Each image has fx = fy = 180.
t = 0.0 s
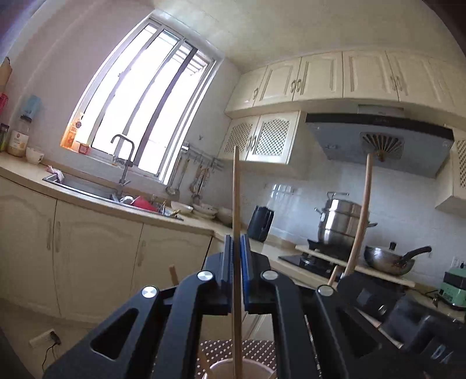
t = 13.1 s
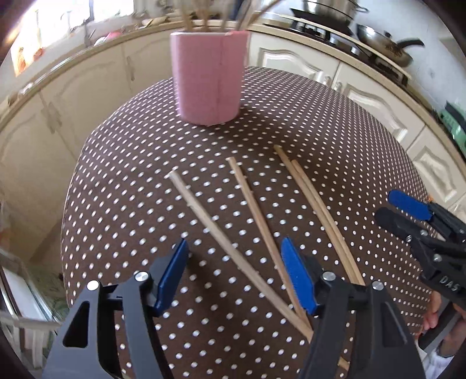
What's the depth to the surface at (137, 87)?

The surface at (137, 87) lies at roughly 28.3 inches from the camera.

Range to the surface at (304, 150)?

Looking through the camera, the surface at (304, 150) is about 7.2 inches away.

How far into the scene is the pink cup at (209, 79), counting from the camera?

The distance between the camera and the pink cup at (209, 79) comes out to 5.9 inches.

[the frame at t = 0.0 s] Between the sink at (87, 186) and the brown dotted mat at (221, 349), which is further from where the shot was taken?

Of the brown dotted mat at (221, 349) and the sink at (87, 186), the more remote from the camera is the sink.

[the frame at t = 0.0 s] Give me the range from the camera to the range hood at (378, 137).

Measured from the camera, the range hood at (378, 137) is 29.3 inches away.

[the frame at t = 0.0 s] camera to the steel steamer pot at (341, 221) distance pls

The z-distance from the camera to the steel steamer pot at (341, 221) is 31.0 inches.

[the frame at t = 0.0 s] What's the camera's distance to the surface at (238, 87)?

Relative to the camera, the surface at (238, 87) sits at a depth of 64.4 inches.

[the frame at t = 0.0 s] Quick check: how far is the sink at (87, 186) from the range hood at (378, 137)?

The 3D distance between the sink at (87, 186) and the range hood at (378, 137) comes to 70.9 inches.

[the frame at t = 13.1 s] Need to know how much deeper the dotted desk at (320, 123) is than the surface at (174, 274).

The dotted desk at (320, 123) sits deeper in the scene than the surface at (174, 274), by 5.5 inches.

